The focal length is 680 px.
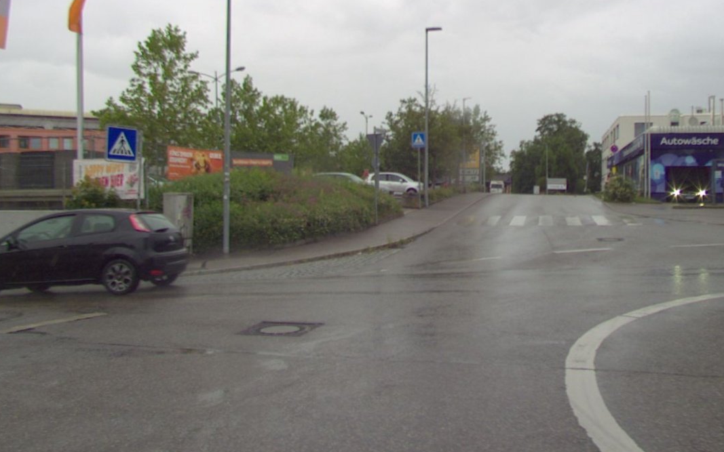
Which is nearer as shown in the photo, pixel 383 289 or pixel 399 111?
pixel 383 289

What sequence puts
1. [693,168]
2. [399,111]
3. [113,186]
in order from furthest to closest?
[399,111] > [693,168] > [113,186]

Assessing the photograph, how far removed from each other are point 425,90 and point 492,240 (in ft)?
53.9

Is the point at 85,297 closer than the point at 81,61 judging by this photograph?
Yes

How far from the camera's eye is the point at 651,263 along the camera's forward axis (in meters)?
13.6

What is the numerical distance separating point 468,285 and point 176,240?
4918 mm

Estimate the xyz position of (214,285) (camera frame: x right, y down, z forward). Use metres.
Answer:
(-2.40, 0.95, 11.40)

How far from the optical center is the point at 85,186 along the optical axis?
17.2 meters

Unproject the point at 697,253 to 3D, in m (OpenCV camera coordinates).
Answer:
(7.68, 0.63, 14.96)

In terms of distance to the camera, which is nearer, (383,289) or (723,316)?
(723,316)

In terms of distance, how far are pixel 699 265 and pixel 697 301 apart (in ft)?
15.6

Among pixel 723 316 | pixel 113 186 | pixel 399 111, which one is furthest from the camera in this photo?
pixel 399 111

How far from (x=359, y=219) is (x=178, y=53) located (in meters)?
24.0

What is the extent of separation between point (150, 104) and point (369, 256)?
24.9 metres

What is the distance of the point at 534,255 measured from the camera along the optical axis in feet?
52.1

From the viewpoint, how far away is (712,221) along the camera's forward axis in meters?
22.4

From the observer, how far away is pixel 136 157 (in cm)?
1643

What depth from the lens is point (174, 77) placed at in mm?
40799

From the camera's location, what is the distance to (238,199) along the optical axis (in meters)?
20.3

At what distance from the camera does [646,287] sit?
10.2 metres

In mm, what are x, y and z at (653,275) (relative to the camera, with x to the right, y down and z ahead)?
(5303, 882, 11965)

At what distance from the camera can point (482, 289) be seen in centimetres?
1095

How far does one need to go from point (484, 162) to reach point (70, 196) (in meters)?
43.8
